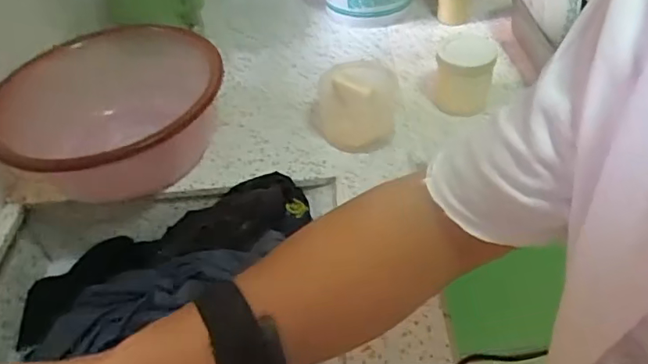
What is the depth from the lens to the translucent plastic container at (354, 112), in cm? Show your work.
Edges: (354, 60), (354, 153)
True span across the line of sight ≈ 13.8 cm
Span in the image = 153 - 60 = 93 px
Focal length ≈ 530 px
Depth = focal length × true span / span in the image = 530 × 13.8 / 93 = 78.6 cm
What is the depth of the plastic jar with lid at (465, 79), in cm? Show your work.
Edges: (465, 33), (465, 116)
True span across the line of sight ≈ 13.0 cm
Span in the image = 116 - 33 = 83 px
Depth = focal length × true span / span in the image = 530 × 13.0 / 83 = 83.0 cm
